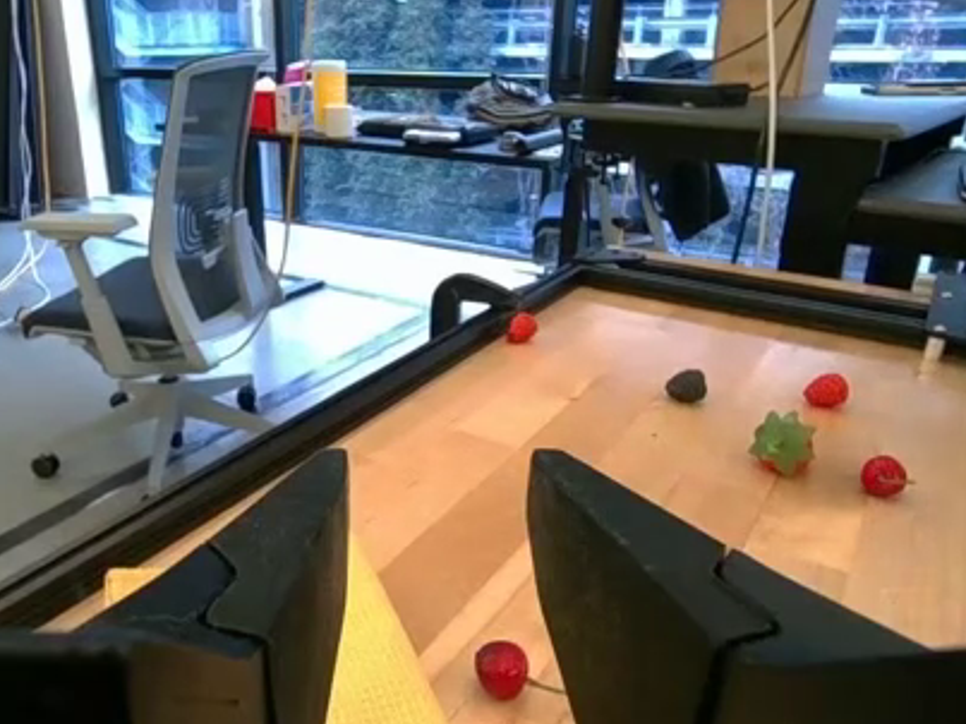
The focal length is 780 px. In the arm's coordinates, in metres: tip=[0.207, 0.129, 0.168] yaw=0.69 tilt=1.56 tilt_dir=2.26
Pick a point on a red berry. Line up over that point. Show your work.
Red berry: at (502, 670)
Going straight down, the gripper lands: below the image
Gap right in the image ≈ 0.046 m
Gap up in the image ≈ 0.151 m
Image right, in the arm's axes = (cos(yaw), sin(yaw)) = (cos(0.69), sin(0.69)) = (0.771, 0.637)
Image up, in the arm's axes = (-sin(yaw), cos(yaw)) = (-0.637, 0.771)
Move = gap right * image right + gap up * image up = 0.046 * (0.771, 0.637) + 0.151 * (-0.637, 0.771) = (-0.061, 0.146) m
New position = tip + move = (0.207, 0.129) + (-0.061, 0.146) = (0.146, 0.275) m
Distance to move = sqrt((-0.061)^2 + 0.146^2) = 0.158 m
Lined up before moving (within 0.02 m)? 0.158 >= 0.02, so no
